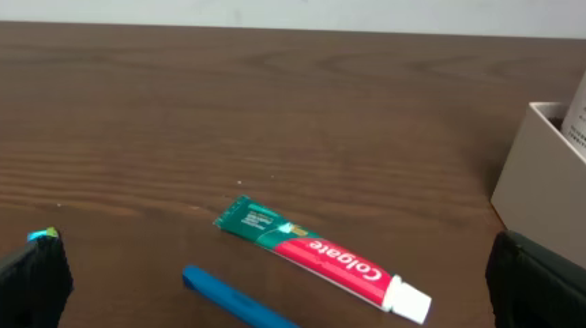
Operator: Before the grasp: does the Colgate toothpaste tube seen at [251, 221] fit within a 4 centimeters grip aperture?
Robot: yes
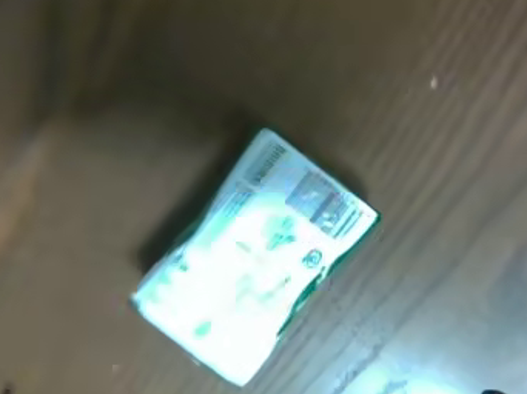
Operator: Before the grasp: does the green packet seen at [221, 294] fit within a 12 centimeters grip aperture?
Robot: yes
